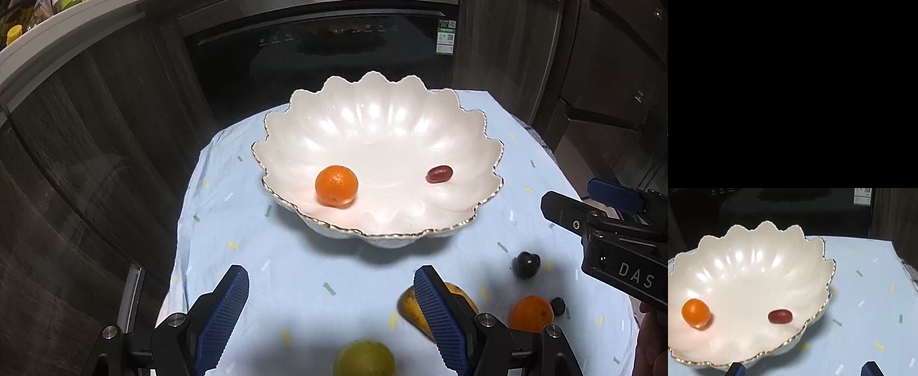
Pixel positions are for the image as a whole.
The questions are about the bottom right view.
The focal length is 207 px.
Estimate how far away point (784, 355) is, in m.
0.26
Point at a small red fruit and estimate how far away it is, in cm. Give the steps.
Location: (780, 315)
Opposite edges: (768, 316), (792, 316)
Apparent span = 792 - 768 = 24 px
True span ~ 3.4 cm
Distance = focal length * true span / apparent span = 207 * 3.4 / 24 = 29.3 cm
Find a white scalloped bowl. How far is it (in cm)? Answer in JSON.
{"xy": [820, 267], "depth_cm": 29.4}
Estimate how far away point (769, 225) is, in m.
0.35
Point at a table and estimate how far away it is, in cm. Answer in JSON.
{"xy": [910, 334], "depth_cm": 25.8}
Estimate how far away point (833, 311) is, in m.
0.30
